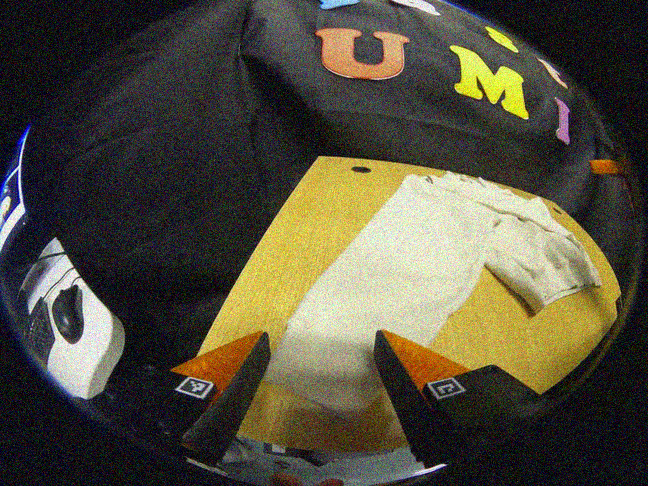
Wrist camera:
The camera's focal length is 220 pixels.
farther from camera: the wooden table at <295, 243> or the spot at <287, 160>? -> The spot at <287, 160> is farther.
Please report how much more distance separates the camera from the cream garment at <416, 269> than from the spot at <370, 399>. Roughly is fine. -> Around 104 mm, I think.
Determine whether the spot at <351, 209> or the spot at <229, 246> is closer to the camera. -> The spot at <351, 209>, it seems.
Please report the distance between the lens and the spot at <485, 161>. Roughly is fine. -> I'd estimate 538 mm.
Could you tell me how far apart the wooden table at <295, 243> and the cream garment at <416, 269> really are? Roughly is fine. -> Best guess: 140 mm.
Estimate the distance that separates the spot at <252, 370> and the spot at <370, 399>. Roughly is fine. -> Roughly 80 mm in a straight line.
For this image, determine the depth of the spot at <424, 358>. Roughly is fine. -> 93 mm, roughly.
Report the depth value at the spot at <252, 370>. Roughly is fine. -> Looks like 97 mm.
